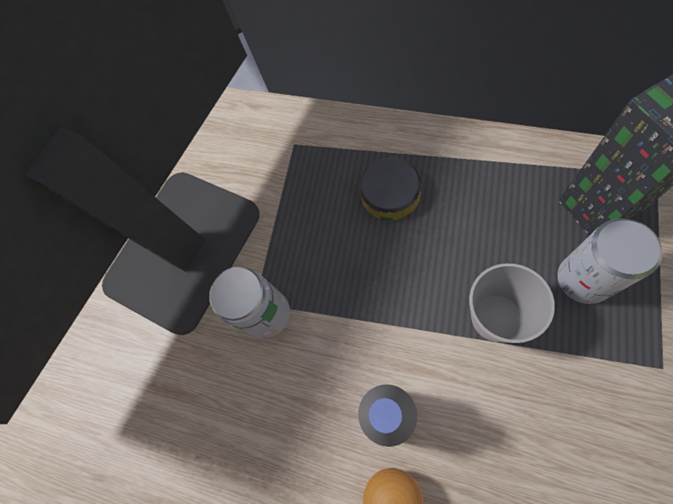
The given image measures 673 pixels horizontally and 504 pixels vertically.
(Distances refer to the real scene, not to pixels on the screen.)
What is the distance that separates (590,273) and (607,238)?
4.3 cm

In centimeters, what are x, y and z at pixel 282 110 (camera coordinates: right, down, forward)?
(-8.8, -22.9, 72.7)

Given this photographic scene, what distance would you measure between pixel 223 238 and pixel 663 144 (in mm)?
529

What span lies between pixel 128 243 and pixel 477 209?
1.684 feet

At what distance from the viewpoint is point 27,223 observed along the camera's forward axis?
42.4cm

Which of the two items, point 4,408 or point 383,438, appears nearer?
point 383,438

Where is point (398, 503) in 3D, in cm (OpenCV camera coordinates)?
(6.4, 26.1, 46.7)

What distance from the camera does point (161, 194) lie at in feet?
2.288

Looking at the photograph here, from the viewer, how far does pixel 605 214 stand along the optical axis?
1.747 ft

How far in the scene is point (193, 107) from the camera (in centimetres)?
56.6

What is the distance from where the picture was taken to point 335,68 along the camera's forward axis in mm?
1110

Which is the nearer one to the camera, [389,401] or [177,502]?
[389,401]

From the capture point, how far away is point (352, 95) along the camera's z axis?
119.3 centimetres

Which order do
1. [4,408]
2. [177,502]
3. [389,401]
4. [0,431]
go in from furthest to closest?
[0,431], [177,502], [4,408], [389,401]

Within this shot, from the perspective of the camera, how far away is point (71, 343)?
2.126 feet

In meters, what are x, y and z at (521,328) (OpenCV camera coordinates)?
(0.224, 0.092, 0.544)

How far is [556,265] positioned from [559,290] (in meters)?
0.032

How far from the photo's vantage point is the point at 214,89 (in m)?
0.587

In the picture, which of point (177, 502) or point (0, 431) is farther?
point (0, 431)

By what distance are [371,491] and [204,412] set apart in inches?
9.42

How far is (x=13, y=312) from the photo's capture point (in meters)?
0.449

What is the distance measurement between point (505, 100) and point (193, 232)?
0.807m

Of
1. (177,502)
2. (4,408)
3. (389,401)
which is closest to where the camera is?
(389,401)
